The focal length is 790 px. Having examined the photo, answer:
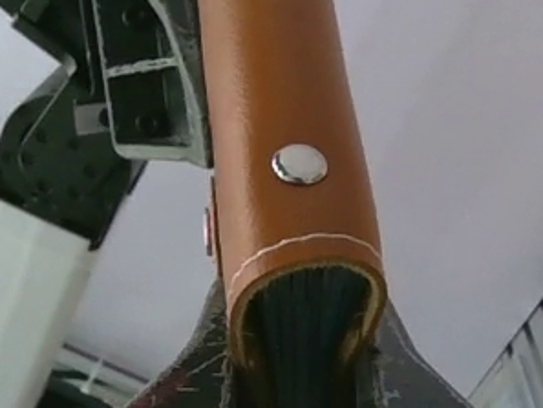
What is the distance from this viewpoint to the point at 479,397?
792 mm

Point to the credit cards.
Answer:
(302, 375)

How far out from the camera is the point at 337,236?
0.349 feet

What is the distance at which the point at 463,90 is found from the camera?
2.235 ft

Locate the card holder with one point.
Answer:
(284, 55)

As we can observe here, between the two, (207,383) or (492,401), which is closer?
(207,383)

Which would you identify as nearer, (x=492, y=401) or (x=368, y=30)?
(x=368, y=30)

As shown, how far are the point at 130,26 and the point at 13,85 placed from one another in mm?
510

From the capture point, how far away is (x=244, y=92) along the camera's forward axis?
0.408 feet

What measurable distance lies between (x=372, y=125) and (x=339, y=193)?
0.602 metres

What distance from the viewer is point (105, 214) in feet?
1.227

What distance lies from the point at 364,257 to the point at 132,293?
706mm

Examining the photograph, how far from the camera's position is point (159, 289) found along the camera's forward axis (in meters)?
0.786

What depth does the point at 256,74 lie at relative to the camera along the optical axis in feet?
0.409

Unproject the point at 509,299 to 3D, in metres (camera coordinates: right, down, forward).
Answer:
(0.234, 0.093, 0.762)

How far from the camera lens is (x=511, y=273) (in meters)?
0.751

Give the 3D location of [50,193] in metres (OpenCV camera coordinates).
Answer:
(-0.099, -0.005, 0.368)

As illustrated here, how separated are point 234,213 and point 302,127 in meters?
0.016

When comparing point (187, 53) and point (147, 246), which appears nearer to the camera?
point (187, 53)
